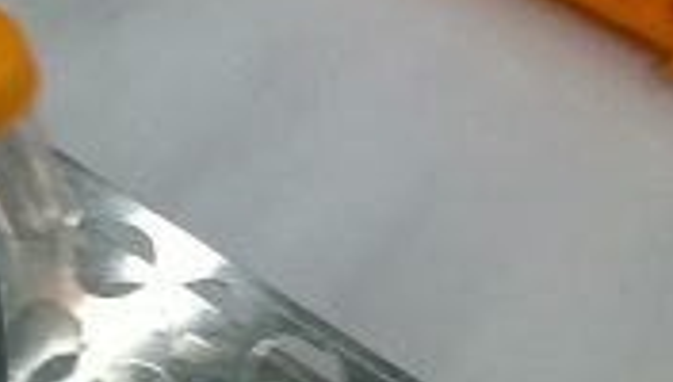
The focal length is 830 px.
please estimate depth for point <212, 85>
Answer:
~29.8 centimetres
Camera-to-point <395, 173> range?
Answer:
~28.7 centimetres
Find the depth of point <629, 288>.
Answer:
~27.4 centimetres
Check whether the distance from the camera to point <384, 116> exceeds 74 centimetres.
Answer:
no
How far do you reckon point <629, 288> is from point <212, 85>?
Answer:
~15.9 centimetres
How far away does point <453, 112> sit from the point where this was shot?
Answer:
~30.5 centimetres
